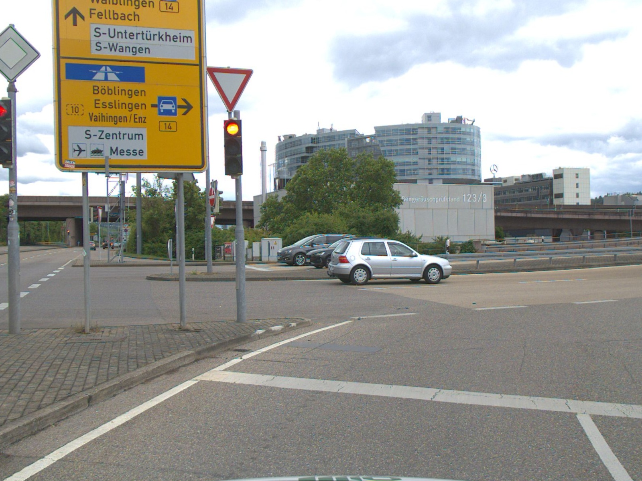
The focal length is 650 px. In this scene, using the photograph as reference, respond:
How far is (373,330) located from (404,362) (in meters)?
2.98

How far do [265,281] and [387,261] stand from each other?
15.2 ft

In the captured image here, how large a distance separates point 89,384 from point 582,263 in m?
27.2

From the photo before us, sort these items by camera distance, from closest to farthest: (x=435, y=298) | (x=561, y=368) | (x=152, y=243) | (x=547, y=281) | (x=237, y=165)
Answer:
(x=561, y=368), (x=237, y=165), (x=435, y=298), (x=547, y=281), (x=152, y=243)

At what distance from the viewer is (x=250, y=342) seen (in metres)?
9.30

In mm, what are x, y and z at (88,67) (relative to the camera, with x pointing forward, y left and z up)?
(9726, 3508, 2491)

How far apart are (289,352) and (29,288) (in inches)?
558

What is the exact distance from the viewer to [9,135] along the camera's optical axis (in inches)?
366

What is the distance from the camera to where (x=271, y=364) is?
771cm

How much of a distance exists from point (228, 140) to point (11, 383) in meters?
5.73

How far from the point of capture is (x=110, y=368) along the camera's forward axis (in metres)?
6.81

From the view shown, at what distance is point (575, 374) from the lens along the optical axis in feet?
24.1

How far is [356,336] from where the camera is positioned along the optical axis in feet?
32.9

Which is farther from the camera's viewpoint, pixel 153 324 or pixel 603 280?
pixel 603 280

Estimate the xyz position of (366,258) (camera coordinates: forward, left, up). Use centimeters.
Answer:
(2085, -148, -56)

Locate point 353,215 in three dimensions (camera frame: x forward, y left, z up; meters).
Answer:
(54.11, -2.68, 1.99)

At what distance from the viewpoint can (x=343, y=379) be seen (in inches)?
271

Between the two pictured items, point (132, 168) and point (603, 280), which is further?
point (603, 280)

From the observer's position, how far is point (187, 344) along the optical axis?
8426 millimetres

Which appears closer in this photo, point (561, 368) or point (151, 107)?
point (561, 368)

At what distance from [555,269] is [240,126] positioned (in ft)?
68.7

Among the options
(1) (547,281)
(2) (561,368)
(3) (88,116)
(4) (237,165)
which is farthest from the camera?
(1) (547,281)

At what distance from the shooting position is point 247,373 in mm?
7207
